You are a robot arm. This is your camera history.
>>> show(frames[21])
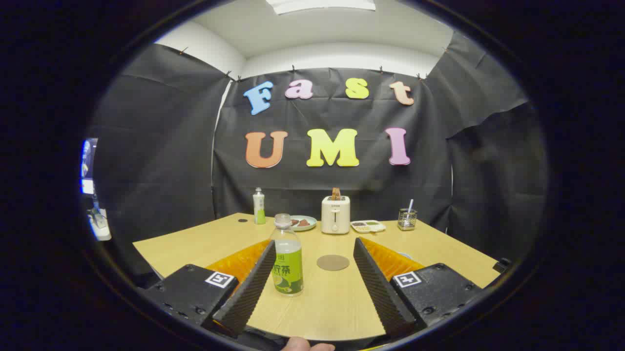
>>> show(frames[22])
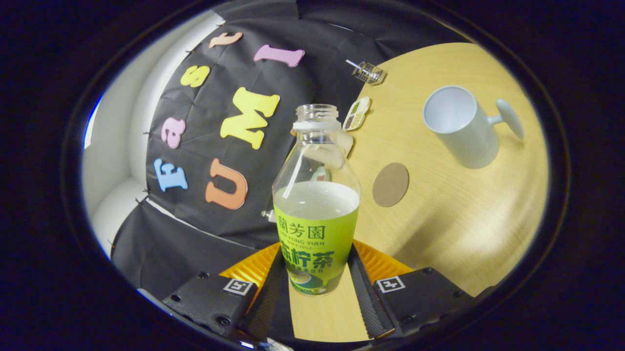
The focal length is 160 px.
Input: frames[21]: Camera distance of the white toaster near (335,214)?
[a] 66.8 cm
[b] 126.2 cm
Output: [a]
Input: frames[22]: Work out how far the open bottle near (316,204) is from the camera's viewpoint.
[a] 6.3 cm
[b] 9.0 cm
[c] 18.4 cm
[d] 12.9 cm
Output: [b]
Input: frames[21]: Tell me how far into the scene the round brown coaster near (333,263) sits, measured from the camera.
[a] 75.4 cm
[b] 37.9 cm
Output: [b]
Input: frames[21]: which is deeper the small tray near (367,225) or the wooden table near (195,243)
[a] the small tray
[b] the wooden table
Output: [a]
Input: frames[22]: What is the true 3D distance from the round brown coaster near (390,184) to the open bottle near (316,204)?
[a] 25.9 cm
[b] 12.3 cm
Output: [a]
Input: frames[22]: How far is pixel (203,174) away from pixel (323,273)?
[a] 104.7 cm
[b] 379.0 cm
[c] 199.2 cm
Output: [a]
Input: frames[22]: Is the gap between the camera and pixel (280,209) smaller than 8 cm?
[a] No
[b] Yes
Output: [a]
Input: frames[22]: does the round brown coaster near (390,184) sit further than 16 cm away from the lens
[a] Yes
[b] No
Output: [a]
